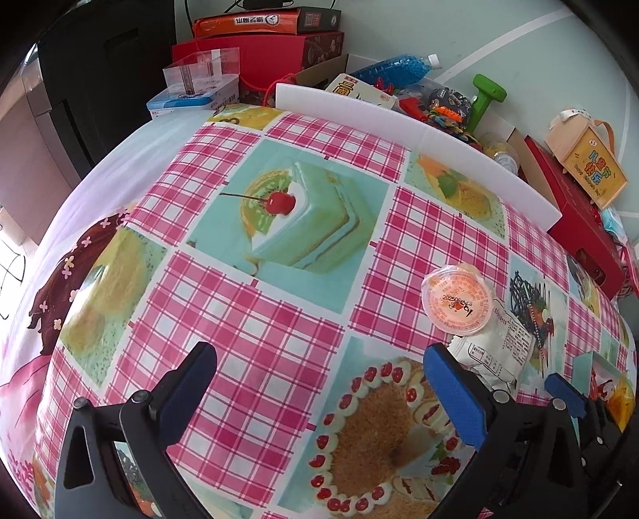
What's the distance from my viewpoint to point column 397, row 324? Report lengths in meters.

0.147 meters

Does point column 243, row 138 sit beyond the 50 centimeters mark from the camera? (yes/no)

no

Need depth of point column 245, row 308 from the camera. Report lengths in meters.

0.140 meters

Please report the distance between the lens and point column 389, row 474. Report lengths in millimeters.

104 millimeters

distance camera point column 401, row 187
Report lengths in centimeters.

18.6 centimeters

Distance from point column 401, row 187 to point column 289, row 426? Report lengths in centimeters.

18.9 centimeters

